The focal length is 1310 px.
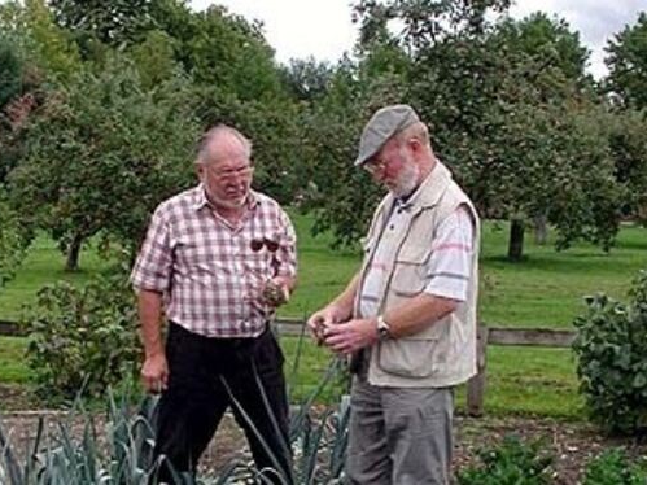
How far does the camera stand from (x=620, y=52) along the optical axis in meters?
51.6

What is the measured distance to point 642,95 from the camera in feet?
159

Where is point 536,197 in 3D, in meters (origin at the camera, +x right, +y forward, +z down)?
(1.36, 8.40, -0.29)

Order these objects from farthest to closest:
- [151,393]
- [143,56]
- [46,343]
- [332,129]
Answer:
[143,56]
[332,129]
[46,343]
[151,393]

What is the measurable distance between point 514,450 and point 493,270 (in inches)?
641

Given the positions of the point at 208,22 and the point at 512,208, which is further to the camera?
the point at 208,22

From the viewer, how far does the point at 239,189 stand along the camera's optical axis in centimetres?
431

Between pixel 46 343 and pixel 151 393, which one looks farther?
pixel 46 343

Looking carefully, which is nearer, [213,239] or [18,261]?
[213,239]

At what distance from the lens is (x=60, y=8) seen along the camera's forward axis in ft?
165

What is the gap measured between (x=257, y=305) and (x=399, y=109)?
36.9 inches

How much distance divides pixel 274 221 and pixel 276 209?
58 mm

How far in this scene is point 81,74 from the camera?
49.7 feet

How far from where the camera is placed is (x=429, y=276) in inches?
149

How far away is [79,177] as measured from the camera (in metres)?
12.3

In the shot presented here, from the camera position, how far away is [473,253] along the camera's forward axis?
3.84 metres

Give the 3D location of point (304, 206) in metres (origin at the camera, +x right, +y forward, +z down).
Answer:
(-0.23, 15.37, -0.42)

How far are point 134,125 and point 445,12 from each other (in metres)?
5.29

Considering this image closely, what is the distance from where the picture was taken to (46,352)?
24.1ft

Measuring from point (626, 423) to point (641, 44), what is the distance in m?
46.1

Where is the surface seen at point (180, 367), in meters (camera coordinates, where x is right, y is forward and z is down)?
(-0.48, 4.42, 0.42)

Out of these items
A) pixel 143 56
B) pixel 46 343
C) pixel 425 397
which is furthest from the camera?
pixel 143 56

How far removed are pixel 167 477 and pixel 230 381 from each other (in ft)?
1.34
